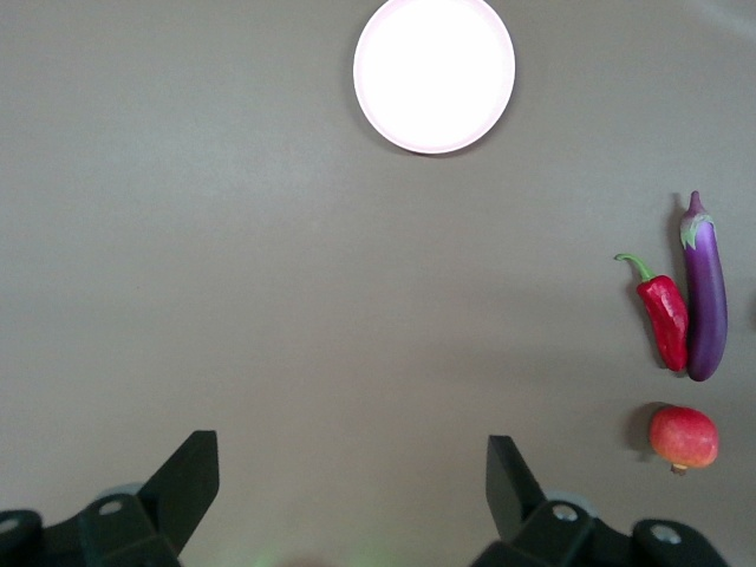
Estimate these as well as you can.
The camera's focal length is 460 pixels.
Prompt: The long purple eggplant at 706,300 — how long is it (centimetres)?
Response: Somewhere around 23.5 centimetres.

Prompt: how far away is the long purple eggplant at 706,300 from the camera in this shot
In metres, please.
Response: About 0.581 metres from the camera.

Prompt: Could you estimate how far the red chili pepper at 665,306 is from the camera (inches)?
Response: It's 23.0 inches away.

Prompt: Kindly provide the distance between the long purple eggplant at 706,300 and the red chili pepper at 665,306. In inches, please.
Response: About 2.0 inches.

